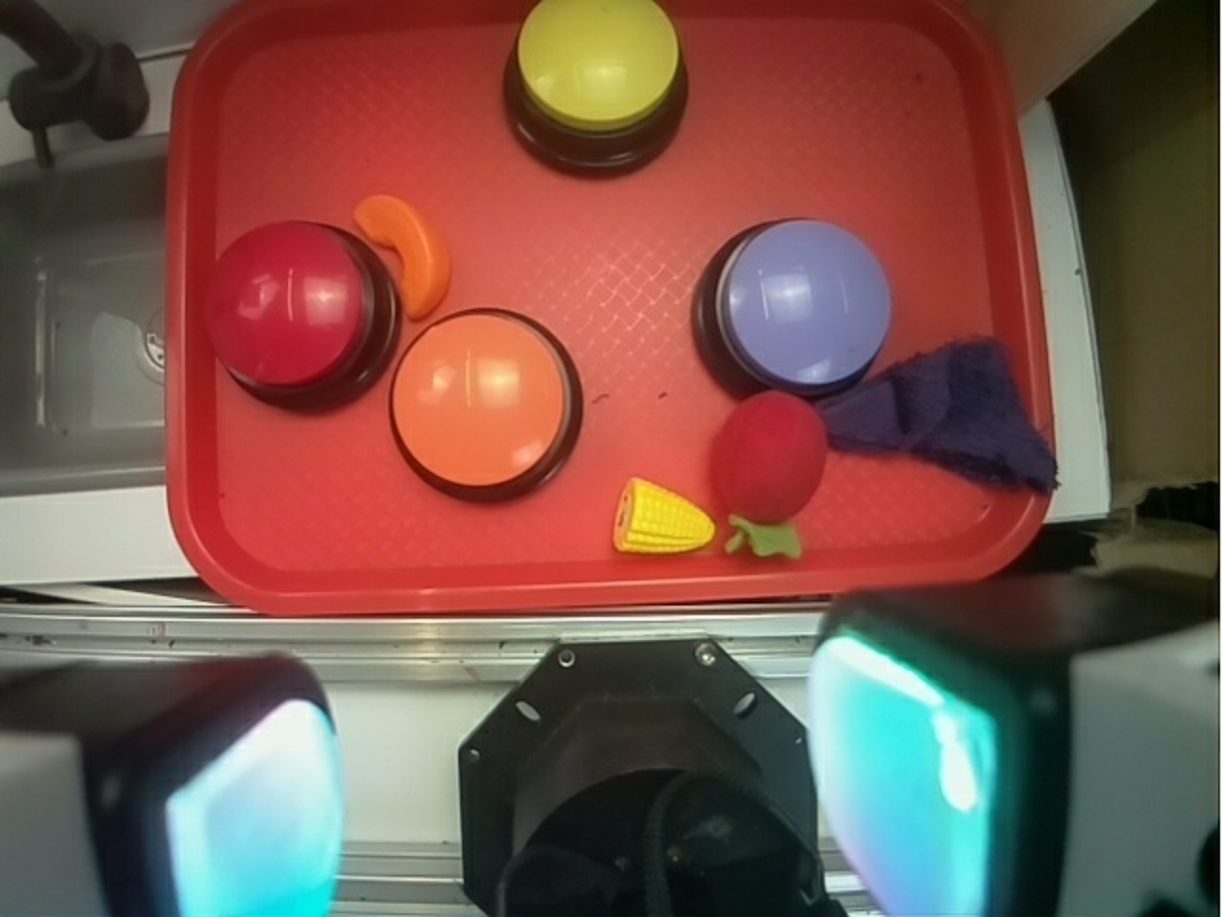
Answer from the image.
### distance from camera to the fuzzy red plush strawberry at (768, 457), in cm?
25.2 cm

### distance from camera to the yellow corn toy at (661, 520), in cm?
26.7 cm

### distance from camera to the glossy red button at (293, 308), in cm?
25.8 cm

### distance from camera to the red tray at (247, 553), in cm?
28.9 cm

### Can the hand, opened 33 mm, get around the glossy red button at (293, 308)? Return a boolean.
false

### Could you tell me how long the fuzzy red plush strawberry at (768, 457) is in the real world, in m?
0.067 m

